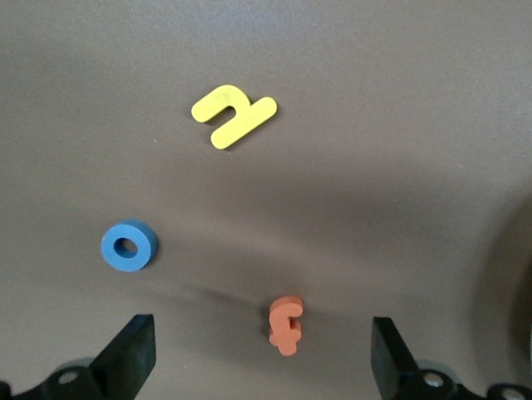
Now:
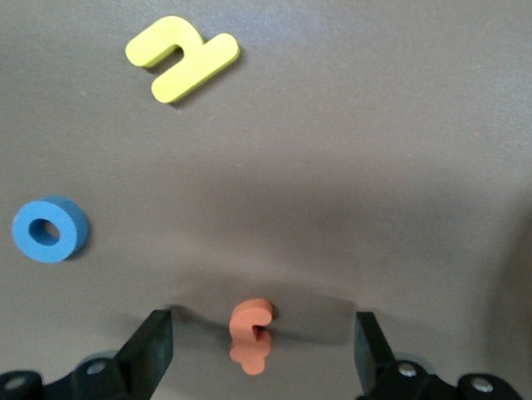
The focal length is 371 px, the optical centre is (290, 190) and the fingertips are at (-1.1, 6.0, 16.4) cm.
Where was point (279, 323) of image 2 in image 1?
[308, 312]
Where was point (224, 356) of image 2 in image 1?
[264, 341]
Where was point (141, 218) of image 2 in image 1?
[199, 235]
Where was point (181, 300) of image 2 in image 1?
[230, 296]
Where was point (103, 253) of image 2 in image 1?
[169, 262]
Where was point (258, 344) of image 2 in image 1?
[291, 331]
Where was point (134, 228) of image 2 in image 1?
[193, 242]
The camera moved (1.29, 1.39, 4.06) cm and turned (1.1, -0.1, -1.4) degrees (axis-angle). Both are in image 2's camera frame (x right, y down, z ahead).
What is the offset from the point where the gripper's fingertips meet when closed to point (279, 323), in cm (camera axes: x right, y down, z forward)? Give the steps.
In image 1: (308, 312)
Lens distortion: small
With the camera's turn undone = (308, 312) rotated by (-1.1, 0.1, 1.4) degrees = (306, 320)
Shift in x = 306 - 279 = 27 px
Pixels from centre = 306 - 290 = 16 px
Depth = (focal length * move right - pixels from centre * move ahead) / shift = (371 * 1.29 - 16 * 4.06) / 27 = (478.59 - 64.96) / 27 = 413.63 / 27 = 15.3 cm
Right of the camera = (x - centre x) * depth / focal length = (279 - 290) * 15.3 / 371 = -0.5 cm
Down from the camera = (y - centre y) * depth / focal length = (323 - 190) * 15.3 / 371 = 5.5 cm
Offset = (right, down, depth) - fingertips = (-0.5, 5.5, 15.3) - (-1.1, 6.0, 16.4) = (0.6, -0.5, -1.1) cm
Between the fingers? yes
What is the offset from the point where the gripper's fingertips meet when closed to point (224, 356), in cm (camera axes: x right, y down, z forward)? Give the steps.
In image 1: (264, 341)
Lens distortion: small
With the camera's turn undone = (264, 341) rotated by (-1.1, 0.1, 1.4) degrees = (261, 349)
Shift in x = 261 - 224 = 37 px
Pixels from centre = 261 - 290 = -29 px
Depth = (focal length * move right - pixels from centre * move ahead) / shift = (371 * 1.29 - (-29) * 4.06) / 37 = (478.59 - (-117.74)) / 37 = 596.33 / 37 = 16.1 cm
Right of the camera = (x - centre x) * depth / focal length = (224 - 290) * 16.1 / 371 = -2.9 cm
Down from the camera = (y - centre y) * depth / focal length = (356 - 190) * 16.1 / 371 = 7.2 cm
Offset = (right, down, depth) - fingertips = (-2.9, 7.2, 16.1) - (-1.1, 6.0, 16.4) = (-1.8, 1.2, -0.3) cm
Between the fingers? maybe
